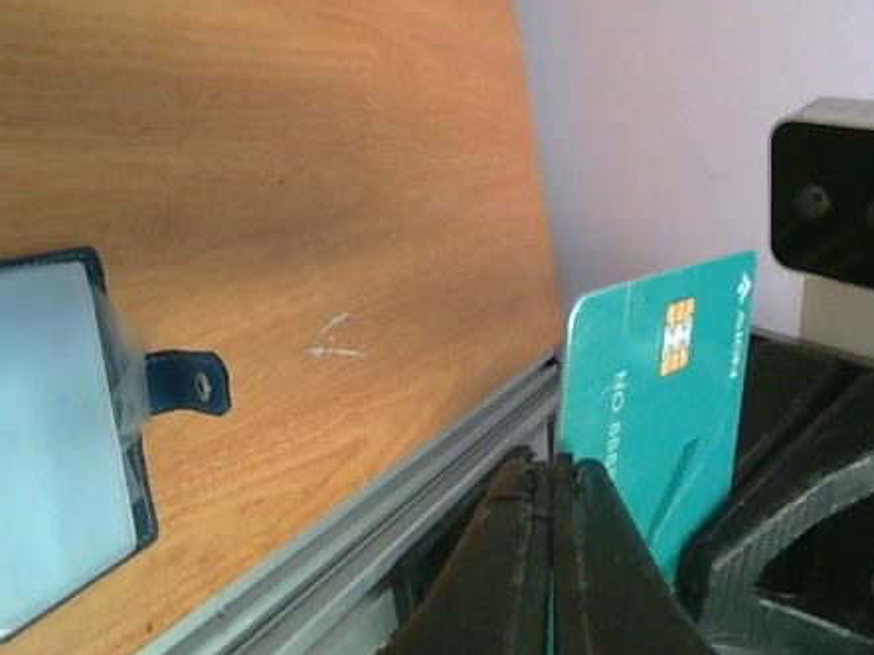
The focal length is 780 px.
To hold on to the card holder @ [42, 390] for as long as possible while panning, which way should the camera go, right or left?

left

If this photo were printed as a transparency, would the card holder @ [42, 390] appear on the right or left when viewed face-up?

left

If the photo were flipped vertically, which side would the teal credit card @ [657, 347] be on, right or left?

right

